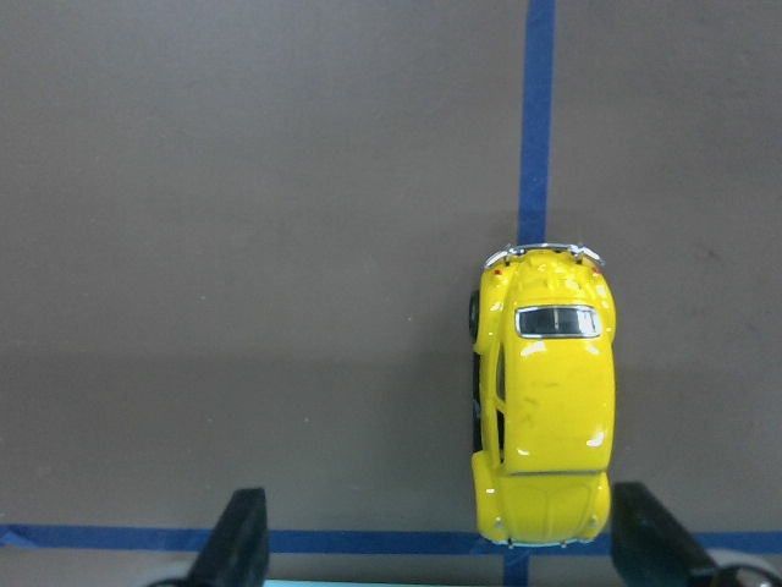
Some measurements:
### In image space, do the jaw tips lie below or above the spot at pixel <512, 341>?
below

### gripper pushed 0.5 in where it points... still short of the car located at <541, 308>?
yes

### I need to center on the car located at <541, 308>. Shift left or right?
right

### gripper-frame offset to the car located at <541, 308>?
1.4 in to the right, 2.0 in up and 1.0 in forward

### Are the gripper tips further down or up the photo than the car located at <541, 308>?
down

